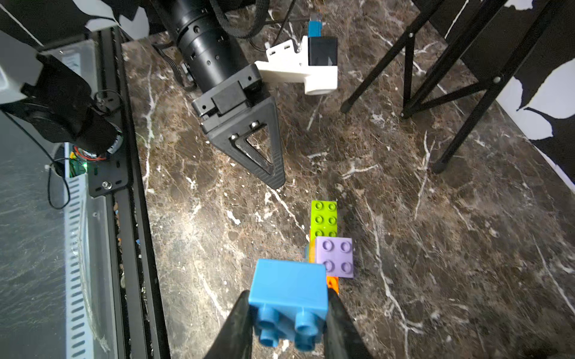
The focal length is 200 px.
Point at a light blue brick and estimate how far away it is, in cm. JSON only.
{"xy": [288, 292], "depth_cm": 8.2}
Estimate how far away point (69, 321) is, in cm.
30.3
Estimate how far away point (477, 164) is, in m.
0.372
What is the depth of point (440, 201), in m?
0.352
